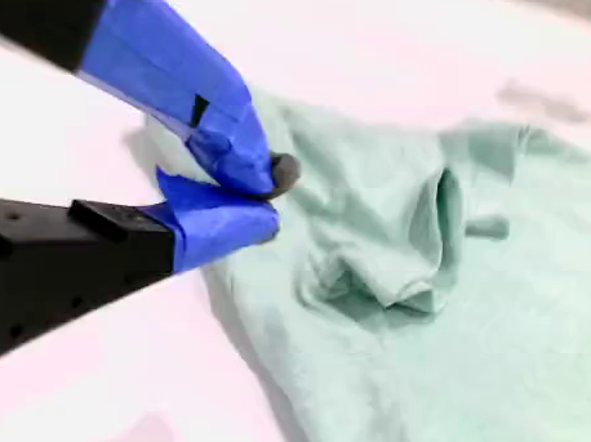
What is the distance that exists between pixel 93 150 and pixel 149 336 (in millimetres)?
136

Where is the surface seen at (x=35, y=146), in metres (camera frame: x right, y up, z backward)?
(-0.129, 0.041, -0.287)

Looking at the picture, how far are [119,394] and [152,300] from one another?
0.04 metres

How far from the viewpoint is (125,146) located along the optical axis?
296mm

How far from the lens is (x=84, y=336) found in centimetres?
19.3

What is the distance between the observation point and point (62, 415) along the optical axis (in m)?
0.17

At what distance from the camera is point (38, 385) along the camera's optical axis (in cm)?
17.4

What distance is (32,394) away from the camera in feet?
0.56

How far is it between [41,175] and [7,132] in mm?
50

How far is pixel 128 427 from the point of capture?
16.6 centimetres

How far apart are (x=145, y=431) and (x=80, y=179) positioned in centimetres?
14.4

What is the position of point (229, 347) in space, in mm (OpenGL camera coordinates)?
(-23, -49, -196)

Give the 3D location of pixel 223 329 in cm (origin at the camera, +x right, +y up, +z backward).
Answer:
(-2.6, -4.3, -20.3)

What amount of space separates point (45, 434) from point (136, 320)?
50 millimetres

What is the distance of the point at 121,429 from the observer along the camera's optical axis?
0.17 m

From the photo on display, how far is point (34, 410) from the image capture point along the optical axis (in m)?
0.17

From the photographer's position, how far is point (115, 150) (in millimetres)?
292
